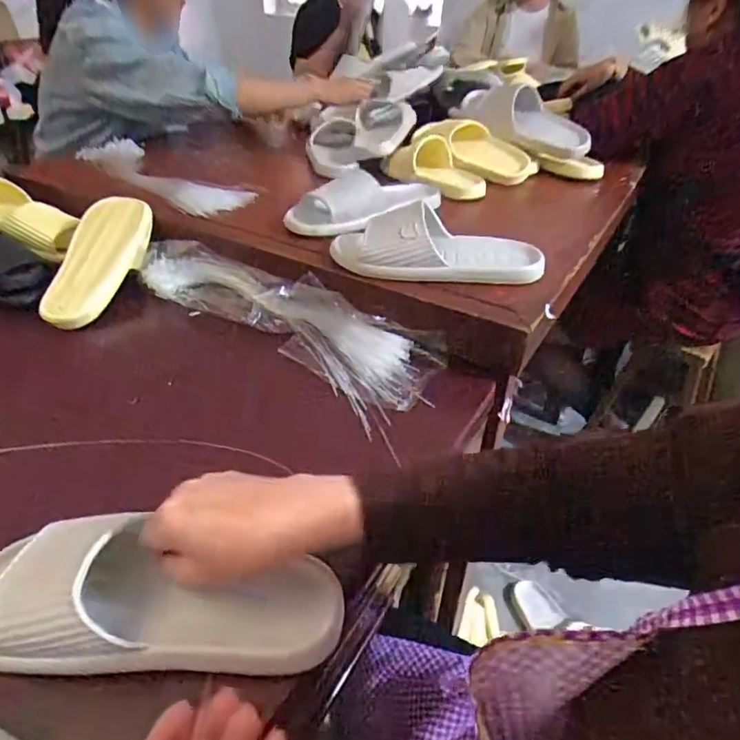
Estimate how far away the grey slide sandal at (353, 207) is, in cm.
80.3
